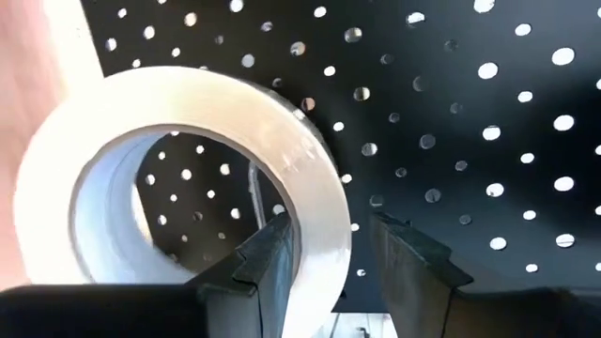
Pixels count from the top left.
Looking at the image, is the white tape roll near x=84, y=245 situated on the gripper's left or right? left
